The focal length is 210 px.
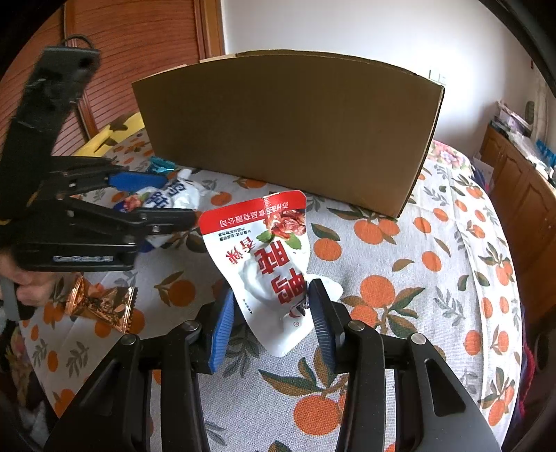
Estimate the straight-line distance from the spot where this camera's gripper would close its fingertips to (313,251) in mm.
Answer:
42

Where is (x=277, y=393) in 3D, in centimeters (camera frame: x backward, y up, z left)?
(-9.0, -8.7, -0.3)

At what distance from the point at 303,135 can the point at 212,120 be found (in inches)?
3.36

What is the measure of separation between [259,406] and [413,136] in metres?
0.188

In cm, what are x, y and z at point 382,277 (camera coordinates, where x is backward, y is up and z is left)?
(-13.3, -3.4, -7.7)

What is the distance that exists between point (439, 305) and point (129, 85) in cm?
102.3

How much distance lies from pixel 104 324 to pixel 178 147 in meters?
0.199

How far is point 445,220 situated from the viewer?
0.165m

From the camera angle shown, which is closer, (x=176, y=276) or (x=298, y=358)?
(x=298, y=358)

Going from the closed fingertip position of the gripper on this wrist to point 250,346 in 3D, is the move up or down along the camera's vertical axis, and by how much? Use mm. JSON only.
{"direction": "down", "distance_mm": 30}

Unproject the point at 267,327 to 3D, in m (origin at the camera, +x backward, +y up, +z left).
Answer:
(-0.106, -0.052, 0.003)

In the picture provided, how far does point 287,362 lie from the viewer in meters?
0.102

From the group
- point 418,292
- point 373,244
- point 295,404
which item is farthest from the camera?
point 373,244

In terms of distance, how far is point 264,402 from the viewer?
86mm

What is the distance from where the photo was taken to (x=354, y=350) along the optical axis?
0.209 feet

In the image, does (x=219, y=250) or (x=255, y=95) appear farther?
(x=255, y=95)

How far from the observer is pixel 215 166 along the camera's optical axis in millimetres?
219

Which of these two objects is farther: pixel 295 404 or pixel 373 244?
pixel 373 244

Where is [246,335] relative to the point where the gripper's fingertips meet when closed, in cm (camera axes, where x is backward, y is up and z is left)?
(1.6, -2.5, 1.6)

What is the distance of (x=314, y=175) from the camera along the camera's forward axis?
175mm

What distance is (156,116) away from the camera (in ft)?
0.631

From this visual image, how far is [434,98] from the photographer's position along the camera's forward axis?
0.085m

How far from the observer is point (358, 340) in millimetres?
65

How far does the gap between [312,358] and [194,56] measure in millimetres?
1233

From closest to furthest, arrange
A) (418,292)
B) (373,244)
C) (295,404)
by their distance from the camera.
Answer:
(295,404) < (418,292) < (373,244)

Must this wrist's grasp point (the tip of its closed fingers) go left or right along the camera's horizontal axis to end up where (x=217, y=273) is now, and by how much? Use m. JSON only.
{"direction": "left", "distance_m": 0.039}

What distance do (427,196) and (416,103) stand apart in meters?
0.132
